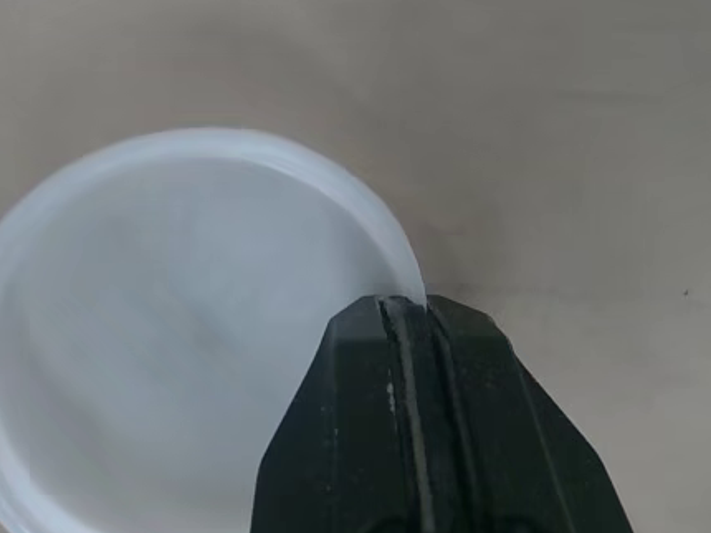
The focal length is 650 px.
The photo places the lid at column 133, row 355 at a depth of 9.9 cm.
Between the surface at column 253, row 131 and the surface at column 419, row 325, the one that lies farther from the camera is the surface at column 253, row 131.
The surface at column 710, row 285 lies at roughly 10.8 cm from the camera.
Measured from the camera, the surface at column 250, row 353 is 10.3 cm away.
The surface at column 25, row 434 has a depth from the camera of 9.2 cm.
Measured from the camera, the surface at column 250, row 224 is 9.6 cm away.
